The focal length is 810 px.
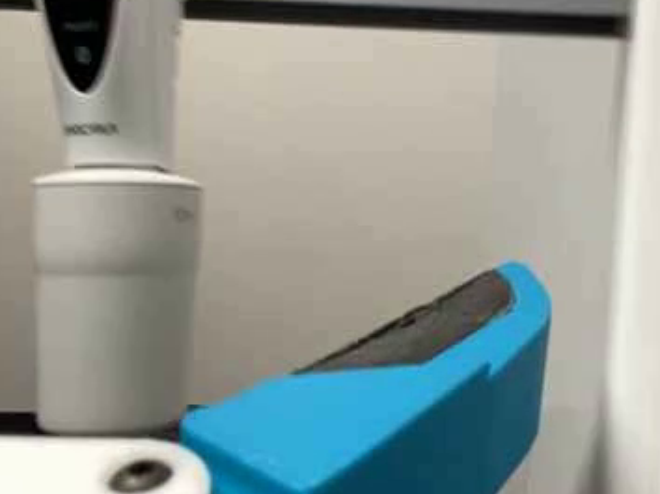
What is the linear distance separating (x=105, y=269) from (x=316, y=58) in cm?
76.8

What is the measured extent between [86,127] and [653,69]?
4.95 inches

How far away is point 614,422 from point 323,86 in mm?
778

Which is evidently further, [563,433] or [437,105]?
[437,105]

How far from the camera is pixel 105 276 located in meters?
0.176

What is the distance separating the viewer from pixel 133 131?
0.598 feet

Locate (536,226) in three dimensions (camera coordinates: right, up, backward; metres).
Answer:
(0.102, 0.010, -0.395)

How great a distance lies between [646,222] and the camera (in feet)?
0.564

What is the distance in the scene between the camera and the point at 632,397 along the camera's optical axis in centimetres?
17.0

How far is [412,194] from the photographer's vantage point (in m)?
0.914

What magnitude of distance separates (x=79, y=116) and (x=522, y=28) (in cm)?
10.7

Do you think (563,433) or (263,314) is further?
(263,314)

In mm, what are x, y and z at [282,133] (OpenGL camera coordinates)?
(-55, 132, -938)

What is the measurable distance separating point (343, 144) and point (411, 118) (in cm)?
8.3

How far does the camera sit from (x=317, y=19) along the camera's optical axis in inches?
8.33

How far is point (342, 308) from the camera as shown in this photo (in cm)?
96.4

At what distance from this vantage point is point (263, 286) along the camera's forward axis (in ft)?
3.231

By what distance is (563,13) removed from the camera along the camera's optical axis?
0.612 ft

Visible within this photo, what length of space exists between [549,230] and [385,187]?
552 mm

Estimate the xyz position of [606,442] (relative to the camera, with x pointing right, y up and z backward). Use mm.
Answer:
(59, -42, -174)
